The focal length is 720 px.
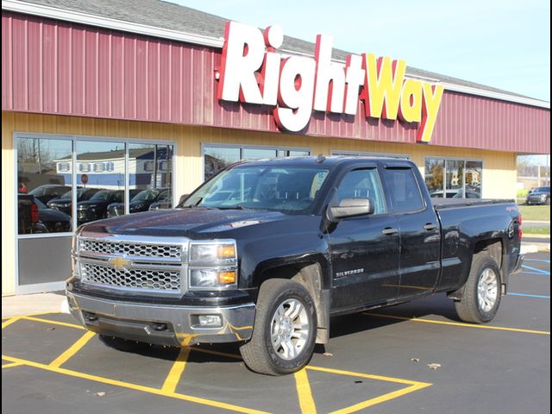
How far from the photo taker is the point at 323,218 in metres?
7.01

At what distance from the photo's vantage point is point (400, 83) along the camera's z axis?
58.9 feet

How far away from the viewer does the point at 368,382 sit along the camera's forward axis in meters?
6.36

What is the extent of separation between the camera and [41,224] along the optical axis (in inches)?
481

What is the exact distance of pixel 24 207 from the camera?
12.0 m

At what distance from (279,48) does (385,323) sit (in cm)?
913

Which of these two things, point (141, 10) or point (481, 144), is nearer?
point (141, 10)

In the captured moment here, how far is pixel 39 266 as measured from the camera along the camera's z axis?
12062 mm

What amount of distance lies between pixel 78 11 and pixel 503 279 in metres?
7.70

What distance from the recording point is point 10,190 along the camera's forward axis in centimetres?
1176

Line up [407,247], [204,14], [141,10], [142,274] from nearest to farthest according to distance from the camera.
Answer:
[142,274] → [407,247] → [141,10] → [204,14]

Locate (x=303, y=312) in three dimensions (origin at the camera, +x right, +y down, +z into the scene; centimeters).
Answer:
(25, 98, 667)

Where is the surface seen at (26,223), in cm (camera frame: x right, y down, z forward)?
(-416, 28, 1200)

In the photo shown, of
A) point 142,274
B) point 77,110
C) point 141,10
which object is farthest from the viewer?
point 141,10

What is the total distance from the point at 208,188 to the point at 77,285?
203 centimetres

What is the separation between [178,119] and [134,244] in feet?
23.3

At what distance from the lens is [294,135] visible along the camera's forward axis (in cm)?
1683

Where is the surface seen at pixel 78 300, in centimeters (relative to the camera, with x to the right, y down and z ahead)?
(-182, 86, 664)

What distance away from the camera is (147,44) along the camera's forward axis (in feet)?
41.3

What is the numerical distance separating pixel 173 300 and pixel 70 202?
7.03 meters

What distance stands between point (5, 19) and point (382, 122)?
9899mm

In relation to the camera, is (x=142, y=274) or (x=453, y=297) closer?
(x=142, y=274)

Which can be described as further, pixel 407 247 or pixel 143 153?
pixel 143 153
